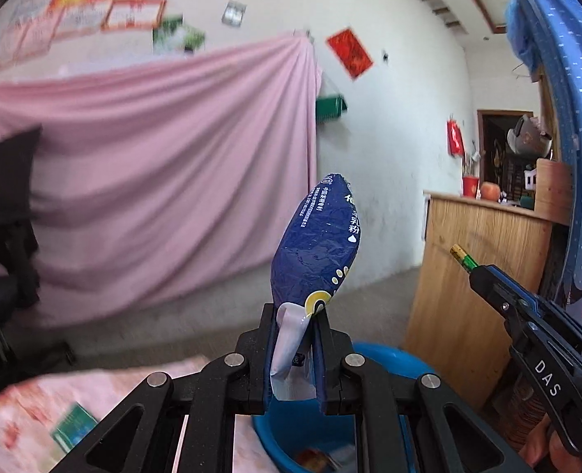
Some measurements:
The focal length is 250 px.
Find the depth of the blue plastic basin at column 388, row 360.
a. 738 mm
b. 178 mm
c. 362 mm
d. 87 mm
c
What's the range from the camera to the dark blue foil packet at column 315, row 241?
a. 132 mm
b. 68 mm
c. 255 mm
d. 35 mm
a
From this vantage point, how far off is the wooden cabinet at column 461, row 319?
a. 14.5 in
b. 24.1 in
b
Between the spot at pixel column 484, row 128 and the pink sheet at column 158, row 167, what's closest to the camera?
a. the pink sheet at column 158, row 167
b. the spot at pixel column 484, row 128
a
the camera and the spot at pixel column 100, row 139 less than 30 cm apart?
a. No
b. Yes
a
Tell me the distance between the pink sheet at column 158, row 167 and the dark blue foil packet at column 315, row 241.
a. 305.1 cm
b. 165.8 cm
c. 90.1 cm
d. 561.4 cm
c
